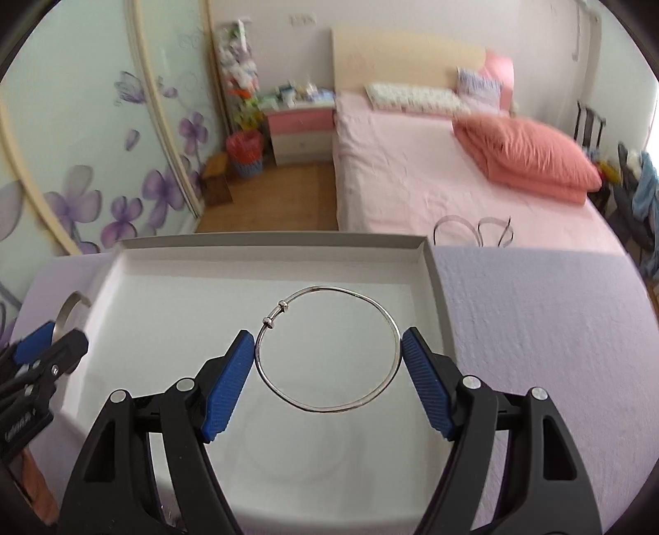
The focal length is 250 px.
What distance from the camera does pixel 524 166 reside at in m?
0.71

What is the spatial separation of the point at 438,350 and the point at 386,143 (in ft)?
3.54

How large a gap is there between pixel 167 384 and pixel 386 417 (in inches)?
6.42

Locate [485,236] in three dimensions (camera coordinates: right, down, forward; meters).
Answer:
(0.468, -0.090, 0.651)

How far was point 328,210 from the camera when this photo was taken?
4.602 feet

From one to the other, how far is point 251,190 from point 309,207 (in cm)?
45.7

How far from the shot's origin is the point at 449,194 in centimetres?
77.8

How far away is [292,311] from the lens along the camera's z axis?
19.2cm

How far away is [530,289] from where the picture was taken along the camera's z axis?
194 millimetres

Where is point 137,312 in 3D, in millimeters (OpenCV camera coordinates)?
(-185, 44, 192)

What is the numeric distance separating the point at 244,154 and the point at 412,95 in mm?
1169

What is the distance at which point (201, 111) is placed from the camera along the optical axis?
1307mm

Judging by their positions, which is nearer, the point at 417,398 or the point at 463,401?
the point at 463,401

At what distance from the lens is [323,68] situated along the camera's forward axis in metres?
1.43

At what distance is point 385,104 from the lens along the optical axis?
125.0 centimetres

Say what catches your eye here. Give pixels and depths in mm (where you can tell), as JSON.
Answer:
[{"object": "pink bed", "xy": [453, 185], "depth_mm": 815}, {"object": "thin silver bangle", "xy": [330, 408]}]

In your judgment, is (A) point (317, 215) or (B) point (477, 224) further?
(A) point (317, 215)

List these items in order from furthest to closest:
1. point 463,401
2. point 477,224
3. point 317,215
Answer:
point 317,215 > point 477,224 > point 463,401
